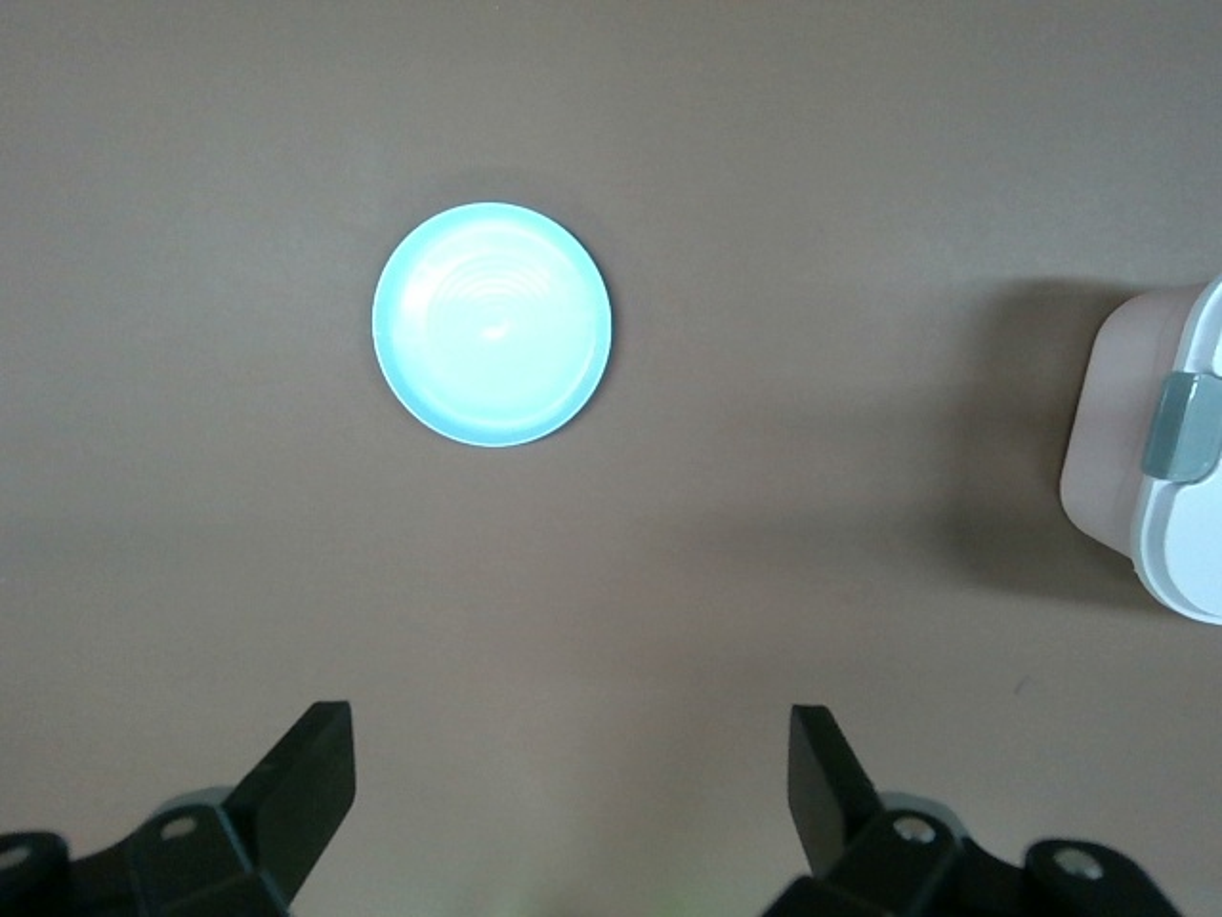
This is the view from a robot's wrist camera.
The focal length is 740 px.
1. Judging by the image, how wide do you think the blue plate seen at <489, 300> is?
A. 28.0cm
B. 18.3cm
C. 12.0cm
B.
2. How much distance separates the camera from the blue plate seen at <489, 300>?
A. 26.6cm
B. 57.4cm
B.
